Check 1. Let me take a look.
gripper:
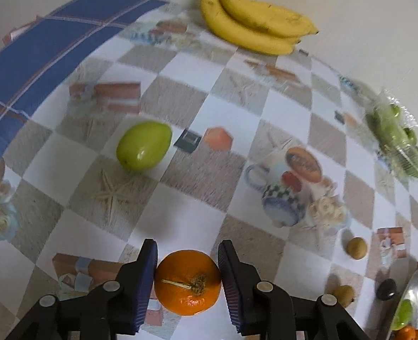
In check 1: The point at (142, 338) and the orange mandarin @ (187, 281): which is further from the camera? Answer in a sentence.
The point at (142, 338) is farther.
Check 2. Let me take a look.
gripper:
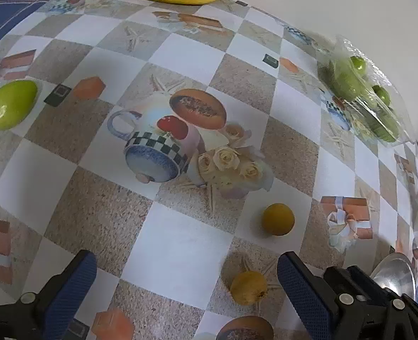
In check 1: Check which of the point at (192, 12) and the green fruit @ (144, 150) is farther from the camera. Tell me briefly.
Looks like the point at (192, 12).
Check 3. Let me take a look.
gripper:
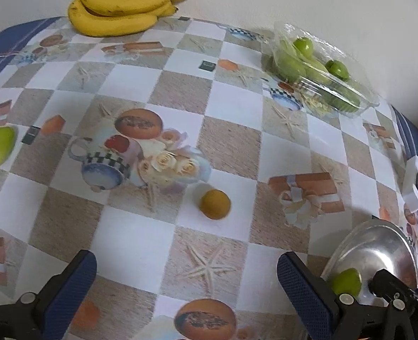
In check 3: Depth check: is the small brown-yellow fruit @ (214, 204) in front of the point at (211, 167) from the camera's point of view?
yes
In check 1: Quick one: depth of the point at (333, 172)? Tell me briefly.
Roughly 24.3 centimeters from the viewpoint.
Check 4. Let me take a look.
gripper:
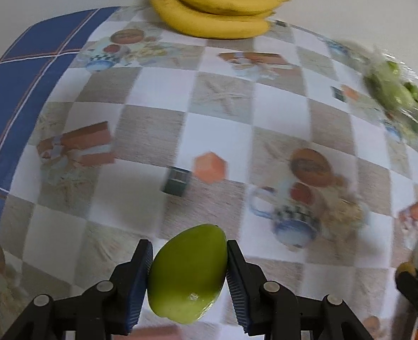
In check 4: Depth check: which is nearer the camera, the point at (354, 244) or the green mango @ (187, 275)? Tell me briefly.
Should be the green mango @ (187, 275).
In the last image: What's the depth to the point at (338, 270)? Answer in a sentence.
The depth is 16.9 centimeters.
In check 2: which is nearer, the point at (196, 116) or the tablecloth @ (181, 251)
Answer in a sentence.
The tablecloth @ (181, 251) is nearer the lens.
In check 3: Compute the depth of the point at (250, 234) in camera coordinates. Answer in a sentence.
It's about 19.0 centimeters away.
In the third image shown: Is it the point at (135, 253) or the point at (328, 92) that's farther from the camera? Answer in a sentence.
The point at (328, 92) is more distant.
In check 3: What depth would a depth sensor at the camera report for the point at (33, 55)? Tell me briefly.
25.2 centimeters from the camera.
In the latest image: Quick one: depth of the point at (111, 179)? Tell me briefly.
About 18.2 centimeters.
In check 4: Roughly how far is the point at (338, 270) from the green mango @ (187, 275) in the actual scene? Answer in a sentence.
I'd say 16.9 centimeters.
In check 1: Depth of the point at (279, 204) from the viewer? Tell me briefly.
20.8 centimeters.
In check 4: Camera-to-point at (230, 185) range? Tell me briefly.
Depth: 19.0 centimeters.
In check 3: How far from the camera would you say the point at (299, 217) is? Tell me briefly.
20.5 centimeters.
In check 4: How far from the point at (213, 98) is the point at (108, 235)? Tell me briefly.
Just about 16.9 centimeters.
